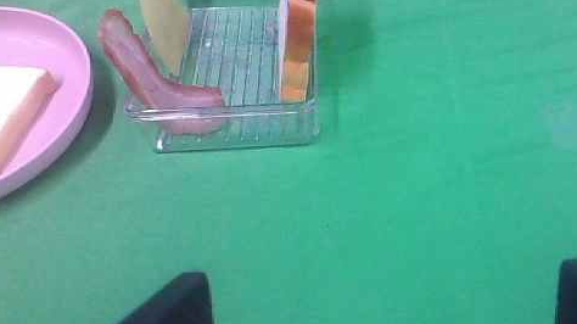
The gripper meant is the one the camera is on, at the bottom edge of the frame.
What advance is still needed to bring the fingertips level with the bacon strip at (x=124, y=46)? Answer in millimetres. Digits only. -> 332
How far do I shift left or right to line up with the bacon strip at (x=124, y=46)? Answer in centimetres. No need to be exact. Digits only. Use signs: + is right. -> -17
